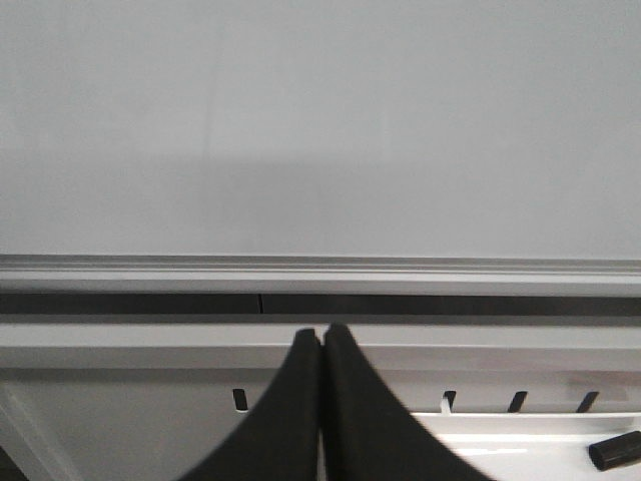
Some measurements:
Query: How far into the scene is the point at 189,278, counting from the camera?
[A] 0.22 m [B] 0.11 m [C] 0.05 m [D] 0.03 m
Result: [A] 0.22 m
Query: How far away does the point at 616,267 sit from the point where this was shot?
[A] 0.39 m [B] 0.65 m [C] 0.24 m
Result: [C] 0.24 m
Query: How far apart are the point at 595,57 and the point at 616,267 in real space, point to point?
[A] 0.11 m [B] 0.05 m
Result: [A] 0.11 m
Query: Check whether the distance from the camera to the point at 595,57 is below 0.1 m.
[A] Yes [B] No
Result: [B] No
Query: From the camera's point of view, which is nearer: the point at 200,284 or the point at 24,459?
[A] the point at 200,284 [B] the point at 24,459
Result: [A] the point at 200,284
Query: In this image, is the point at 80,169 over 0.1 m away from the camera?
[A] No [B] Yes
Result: [B] Yes
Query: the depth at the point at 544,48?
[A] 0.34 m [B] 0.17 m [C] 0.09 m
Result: [B] 0.17 m
